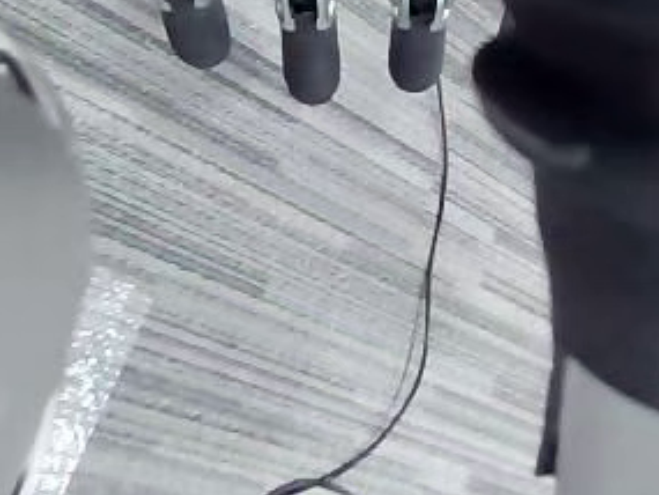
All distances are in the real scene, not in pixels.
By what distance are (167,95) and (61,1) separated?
0.359 ft

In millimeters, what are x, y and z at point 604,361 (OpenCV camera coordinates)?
(31, 13, 79)

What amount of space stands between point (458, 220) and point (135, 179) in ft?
1.175

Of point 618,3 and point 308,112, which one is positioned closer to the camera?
point 618,3

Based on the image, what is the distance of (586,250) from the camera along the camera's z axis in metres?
0.075

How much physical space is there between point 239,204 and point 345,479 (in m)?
0.296

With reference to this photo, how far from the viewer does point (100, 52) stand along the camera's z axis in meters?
0.574

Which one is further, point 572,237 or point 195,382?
point 195,382

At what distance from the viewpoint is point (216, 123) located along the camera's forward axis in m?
0.630

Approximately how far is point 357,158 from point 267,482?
31.8 cm

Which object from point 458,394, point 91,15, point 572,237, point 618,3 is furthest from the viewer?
point 458,394

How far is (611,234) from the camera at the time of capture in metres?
0.071

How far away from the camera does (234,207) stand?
64.5cm

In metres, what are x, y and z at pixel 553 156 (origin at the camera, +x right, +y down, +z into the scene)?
(0.023, -0.009, 0.069)

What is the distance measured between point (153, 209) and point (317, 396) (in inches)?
9.60

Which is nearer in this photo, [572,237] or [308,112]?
[572,237]

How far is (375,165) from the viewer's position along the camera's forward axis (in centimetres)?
72.2

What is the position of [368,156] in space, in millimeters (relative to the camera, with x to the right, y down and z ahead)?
(41, -94, 717)

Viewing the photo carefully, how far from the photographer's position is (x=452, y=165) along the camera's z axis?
77.2 centimetres

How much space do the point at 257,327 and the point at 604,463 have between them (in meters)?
0.589

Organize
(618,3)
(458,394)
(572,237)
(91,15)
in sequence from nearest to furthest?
(618,3)
(572,237)
(91,15)
(458,394)

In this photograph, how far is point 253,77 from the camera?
0.647m

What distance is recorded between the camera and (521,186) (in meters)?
0.824
